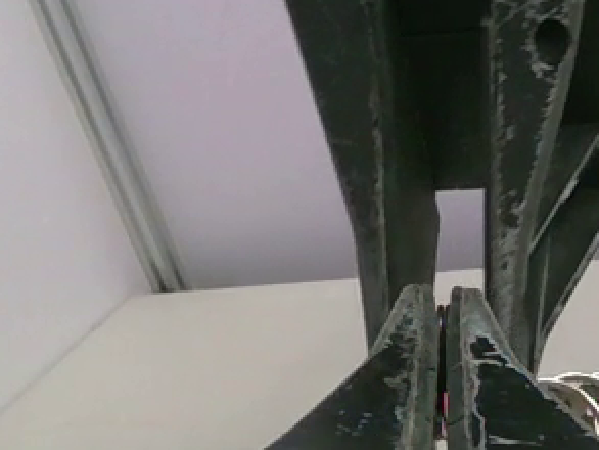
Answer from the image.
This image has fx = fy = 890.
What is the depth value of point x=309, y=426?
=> 91 mm
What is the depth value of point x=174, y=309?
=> 949 mm
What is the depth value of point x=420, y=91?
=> 209 mm
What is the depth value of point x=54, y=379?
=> 891 mm
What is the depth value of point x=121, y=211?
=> 1014 mm
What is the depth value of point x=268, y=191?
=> 948 mm
